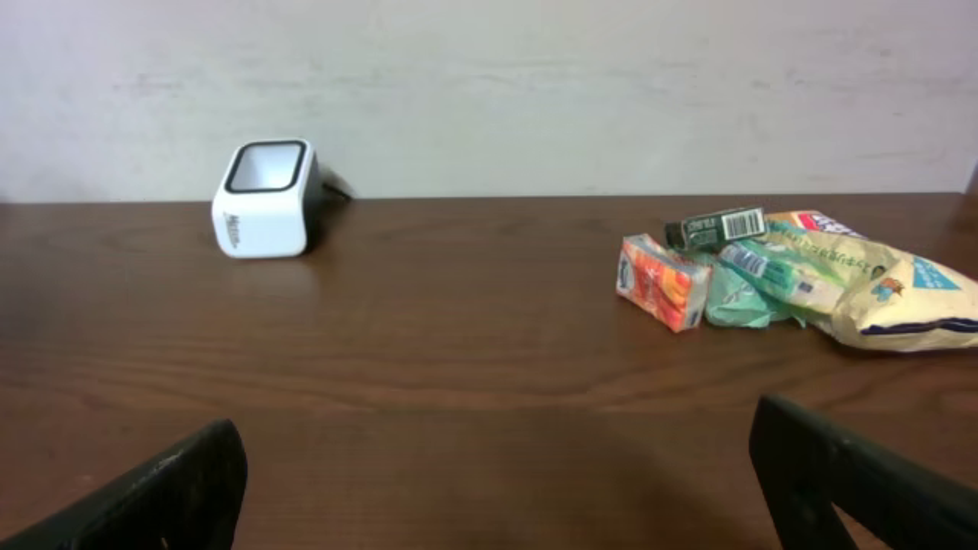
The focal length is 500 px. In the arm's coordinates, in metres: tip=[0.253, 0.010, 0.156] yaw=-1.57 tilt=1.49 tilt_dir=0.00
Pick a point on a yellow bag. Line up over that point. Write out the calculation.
Yellow bag: pixel (902, 298)
Going straight down, the gripper lands: below the picture
Offset right in the picture ≈ 0.256 m
Offset up in the picture ≈ 0.194 m
Picture right, in the arm's axes = (cos(yaw), sin(yaw)) = (cos(-1.57), sin(-1.57)) = (0.001, -1.000)
Picture up, in the arm's axes = (-sin(yaw), cos(yaw)) = (1.000, 0.001)
Move = offset right × picture right + offset up × picture up = 0.256 × (0.001, -1.000) + 0.194 × (1.000, 0.001) = (0.194, -0.256) m
Goal = tip + move = (0.253, 0.010) + (0.194, -0.256) = (0.447, -0.246) m
Length of the move = √(0.194² + (-0.256)²) = 0.321 m
Lined up already (within 0.02 m)? 0.321 ≥ 0.02, so no
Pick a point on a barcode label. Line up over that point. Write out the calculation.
Barcode label: pixel (746, 223)
Going straight down, the gripper lands: below the picture
Offset right in the picture ≈ 0.201 m
Offset up in the picture ≈ 0.290 m
Picture right, in the arm's axes = (cos(yaw), sin(yaw)) = (cos(-1.57), sin(-1.57)) = (0.001, -1.000)
Picture up, in the arm's axes = (-sin(yaw), cos(yaw)) = (1.000, 0.001)
Move = offset right × picture right + offset up × picture up = 0.201 × (0.001, -1.000) + 0.290 × (1.000, 0.001) = (0.290, -0.201) m
Goal = tip + move = (0.253, 0.010) + (0.290, -0.201) = (0.543, -0.191) m
Length of the move = √(0.290² + (-0.201)²) = 0.353 m
Lined up already (within 0.02 m)? 0.353 ≥ 0.02, so no
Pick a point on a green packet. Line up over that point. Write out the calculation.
Green packet: pixel (764, 283)
Going straight down, the gripper lands: below the picture
Offset right in the picture ≈ 0.199 m
Offset up in the picture ≈ 0.243 m
Picture right, in the arm's axes = (cos(yaw), sin(yaw)) = (cos(-1.57), sin(-1.57)) = (0.001, -1.000)
Picture up, in the arm's axes = (-sin(yaw), cos(yaw)) = (1.000, 0.001)
Move = offset right × picture right + offset up × picture up = 0.199 × (0.001, -1.000) + 0.243 × (1.000, 0.001) = (0.243, -0.199) m
Goal = tip + move = (0.253, 0.010) + (0.243, -0.199) = (0.496, -0.189) m
Length of the move = √(0.243² + (-0.199)²) = 0.314 m
Lined up already (within 0.02 m)? 0.314 ≥ 0.02, so no
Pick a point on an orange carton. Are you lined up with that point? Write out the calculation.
Orange carton: pixel (663, 286)
Going straight down, the gripper lands: below the picture
Offset right in the picture ≈ 0.129 m
Offset up in the picture ≈ 0.251 m
Picture right, in the arm's axes = (cos(yaw), sin(yaw)) = (cos(-1.57), sin(-1.57)) = (0.001, -1.000)
Picture up, in the arm's axes = (-sin(yaw), cos(yaw)) = (1.000, 0.001)
Move = offset right × picture right + offset up × picture up = 0.129 × (0.001, -1.000) + 0.251 × (1.000, 0.001) = (0.251, -0.129) m
Goal = tip + move = (0.253, 0.010) + (0.251, -0.129) = (0.504, -0.119) m
Length of the move = √(0.251² + (-0.129)²) = 0.282 m
Lined up (within 0.02 m)? 0.282 ≥ 0.02, so no
